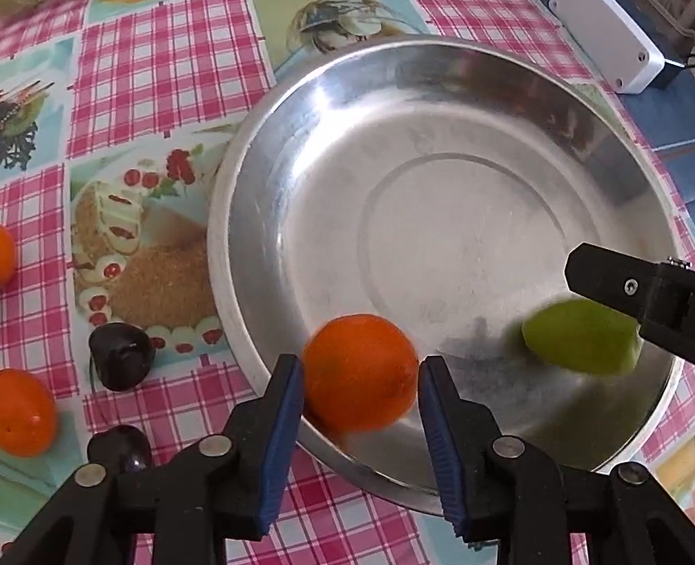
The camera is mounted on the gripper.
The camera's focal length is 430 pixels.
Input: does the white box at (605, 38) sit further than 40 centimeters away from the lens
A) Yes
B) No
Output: B
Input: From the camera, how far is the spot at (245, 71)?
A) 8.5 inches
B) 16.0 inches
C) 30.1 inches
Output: A
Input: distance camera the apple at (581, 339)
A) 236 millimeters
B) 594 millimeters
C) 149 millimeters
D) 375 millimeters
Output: C
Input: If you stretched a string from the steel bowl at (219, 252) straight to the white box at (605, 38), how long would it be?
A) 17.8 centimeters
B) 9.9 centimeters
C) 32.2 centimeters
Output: C
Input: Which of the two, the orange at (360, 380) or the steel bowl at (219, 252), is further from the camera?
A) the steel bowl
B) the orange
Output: A
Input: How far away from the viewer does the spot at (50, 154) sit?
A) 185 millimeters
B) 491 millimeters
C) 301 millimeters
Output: A
